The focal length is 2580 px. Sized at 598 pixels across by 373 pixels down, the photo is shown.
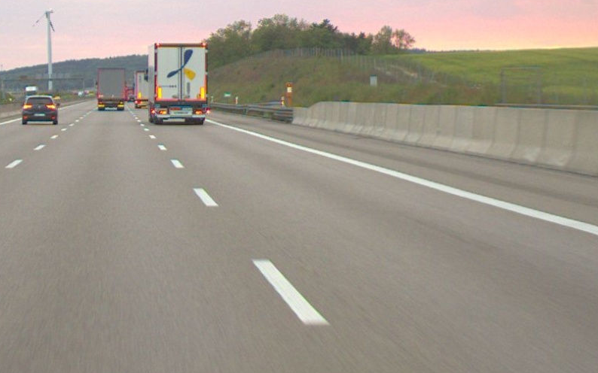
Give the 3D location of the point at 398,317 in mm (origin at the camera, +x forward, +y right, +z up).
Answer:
(17771, 681, -891)

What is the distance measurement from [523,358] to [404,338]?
52.5 inches

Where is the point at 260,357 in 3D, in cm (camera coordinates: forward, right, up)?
(1514, -22, -100)

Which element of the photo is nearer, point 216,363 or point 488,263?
point 216,363

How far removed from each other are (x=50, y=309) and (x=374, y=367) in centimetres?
439

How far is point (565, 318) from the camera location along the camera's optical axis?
17796mm

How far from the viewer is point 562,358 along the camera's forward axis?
598 inches

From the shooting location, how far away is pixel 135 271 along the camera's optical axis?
22266mm

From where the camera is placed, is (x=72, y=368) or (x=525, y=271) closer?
(x=72, y=368)

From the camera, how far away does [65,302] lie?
19.0 meters

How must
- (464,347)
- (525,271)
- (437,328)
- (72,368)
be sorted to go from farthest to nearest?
(525,271), (437,328), (464,347), (72,368)

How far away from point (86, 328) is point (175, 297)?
239 centimetres

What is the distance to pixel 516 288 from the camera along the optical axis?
802 inches

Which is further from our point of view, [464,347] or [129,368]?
[464,347]

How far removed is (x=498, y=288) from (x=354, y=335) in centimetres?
391

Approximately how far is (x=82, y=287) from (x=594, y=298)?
3.98m

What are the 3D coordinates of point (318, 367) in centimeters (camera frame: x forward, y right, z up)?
(1464, 11, -102)

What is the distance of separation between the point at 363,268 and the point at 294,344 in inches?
268

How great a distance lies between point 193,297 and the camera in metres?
19.4

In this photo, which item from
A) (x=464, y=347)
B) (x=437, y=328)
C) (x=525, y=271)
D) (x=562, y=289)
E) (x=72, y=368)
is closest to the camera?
(x=72, y=368)

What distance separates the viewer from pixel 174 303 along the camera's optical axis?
1900 cm

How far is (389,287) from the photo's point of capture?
20.4 meters

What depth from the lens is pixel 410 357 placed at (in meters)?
15.2
